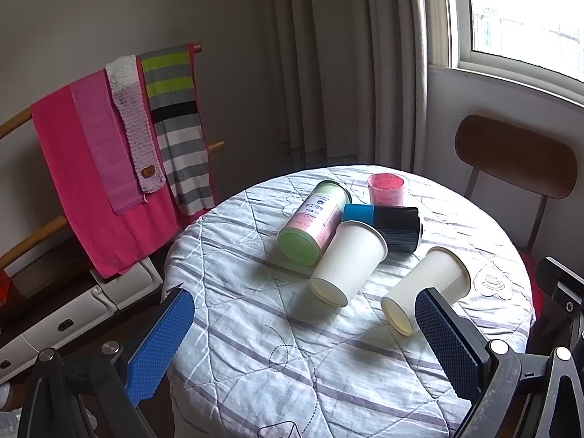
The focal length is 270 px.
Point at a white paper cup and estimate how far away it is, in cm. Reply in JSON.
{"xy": [355, 251], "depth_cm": 30.0}
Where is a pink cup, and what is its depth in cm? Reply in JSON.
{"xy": [386, 188], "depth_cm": 41.9}
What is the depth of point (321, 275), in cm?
28.4
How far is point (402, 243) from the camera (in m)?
0.346
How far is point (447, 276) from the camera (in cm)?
24.2
